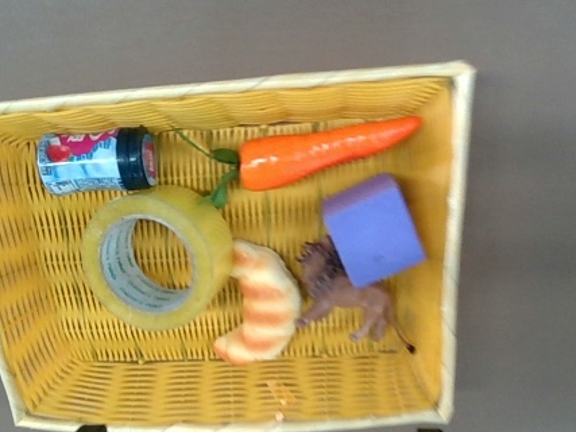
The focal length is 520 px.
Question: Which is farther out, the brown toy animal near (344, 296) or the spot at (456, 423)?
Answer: The spot at (456, 423) is the farther one.

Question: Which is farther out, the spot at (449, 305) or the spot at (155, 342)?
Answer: The spot at (155, 342) is the farther one.

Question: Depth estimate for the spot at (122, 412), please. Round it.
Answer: Maybe 17 inches.

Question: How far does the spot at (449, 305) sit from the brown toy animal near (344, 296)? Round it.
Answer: Just about 3 inches.

